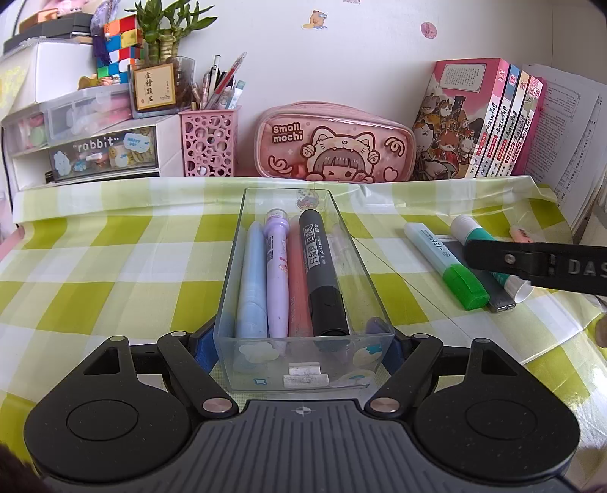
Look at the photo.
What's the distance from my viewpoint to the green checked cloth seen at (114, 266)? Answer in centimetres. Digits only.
20.0

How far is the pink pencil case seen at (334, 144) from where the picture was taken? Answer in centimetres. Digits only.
33.9

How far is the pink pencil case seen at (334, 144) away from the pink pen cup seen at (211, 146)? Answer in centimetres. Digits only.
16.2

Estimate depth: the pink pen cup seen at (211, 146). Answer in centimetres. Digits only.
34.3

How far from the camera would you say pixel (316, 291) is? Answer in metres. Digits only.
0.153

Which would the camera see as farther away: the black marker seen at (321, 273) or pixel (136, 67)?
pixel (136, 67)

